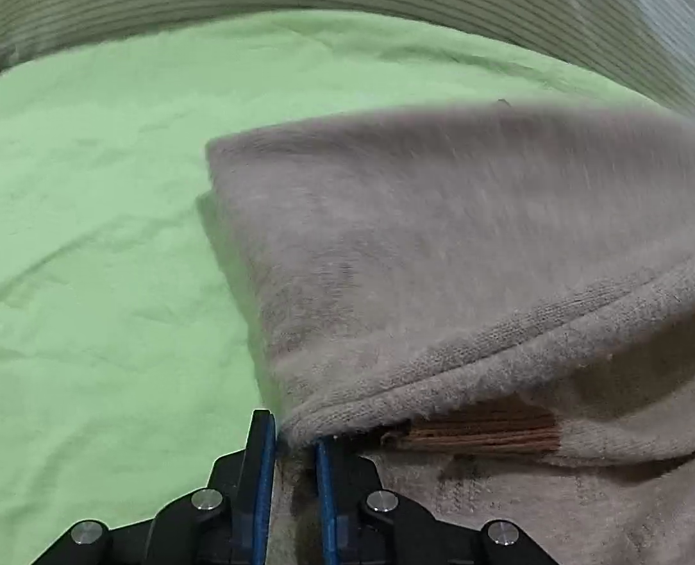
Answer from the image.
The surface at (x=156, y=363) sits 15.1 cm from the camera.
In camera coordinates, the surface at (x=158, y=134) has a depth of 20.5 cm.
Looking at the surface at (x=270, y=43) and the surface at (x=386, y=242), the camera sits closer to the surface at (x=386, y=242).
Along the camera's viewing axis, the surface at (x=192, y=447) is 13.6 cm out.
For the surface at (x=435, y=86) versus the surface at (x=603, y=428), the deeper object is the surface at (x=435, y=86).
The straight-line distance between the surface at (x=603, y=428) and the surface at (x=386, y=242) is 12.7 cm.
The distance from the surface at (x=435, y=86) to the surface at (x=156, y=363) is 24.2 cm.
The surface at (x=270, y=43) lies at a distance from the surface at (x=158, y=134) of about 11.8 cm.
